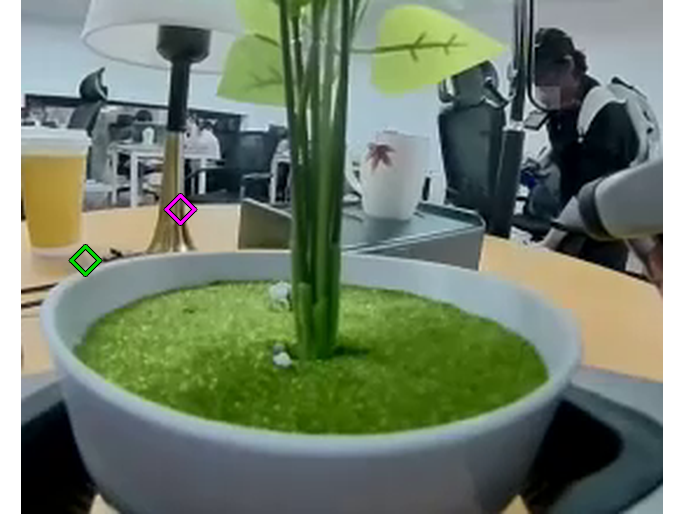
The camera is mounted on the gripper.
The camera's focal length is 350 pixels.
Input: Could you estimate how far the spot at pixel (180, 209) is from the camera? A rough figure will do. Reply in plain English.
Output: The spot at pixel (180, 209) lies at roughly 10 inches from the camera.
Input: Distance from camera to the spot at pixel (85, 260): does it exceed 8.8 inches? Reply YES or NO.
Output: YES
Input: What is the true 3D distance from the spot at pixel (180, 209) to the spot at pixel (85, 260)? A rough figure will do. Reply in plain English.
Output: The 3D distance between the spot at pixel (180, 209) and the spot at pixel (85, 260) comes to 6 inches.
